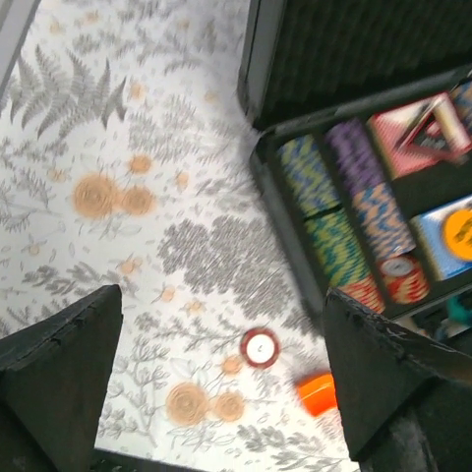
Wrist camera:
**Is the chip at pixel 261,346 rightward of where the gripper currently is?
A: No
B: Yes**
B

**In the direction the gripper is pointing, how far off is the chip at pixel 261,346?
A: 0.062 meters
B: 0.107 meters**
B

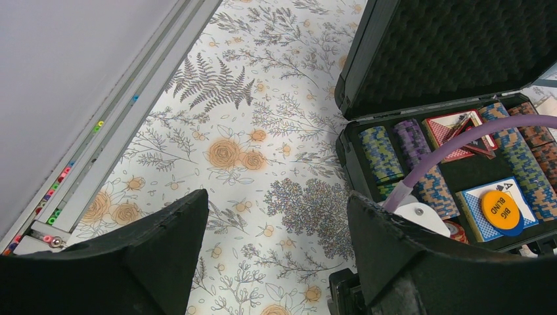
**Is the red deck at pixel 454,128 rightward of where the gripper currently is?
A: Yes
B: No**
A

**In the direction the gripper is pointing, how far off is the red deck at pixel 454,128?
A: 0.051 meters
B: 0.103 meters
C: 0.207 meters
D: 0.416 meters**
C

